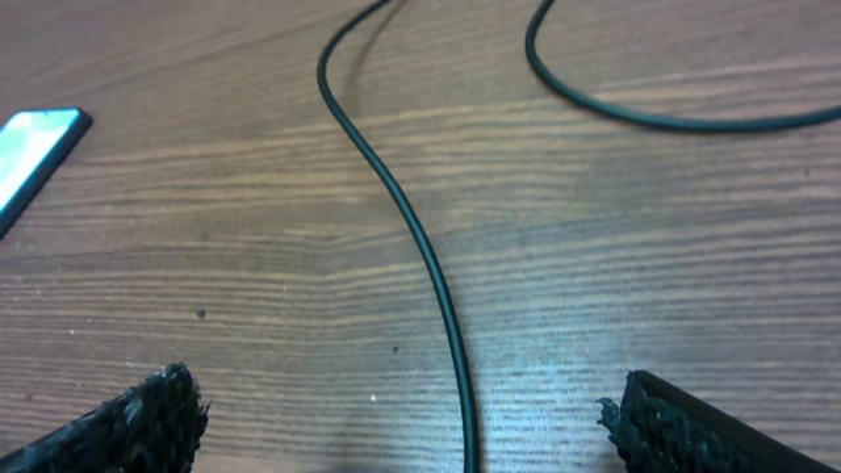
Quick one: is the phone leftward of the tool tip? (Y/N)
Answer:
Y.
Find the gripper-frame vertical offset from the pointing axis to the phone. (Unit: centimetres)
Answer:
up 1.4
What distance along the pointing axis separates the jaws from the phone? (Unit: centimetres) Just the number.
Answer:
22.0
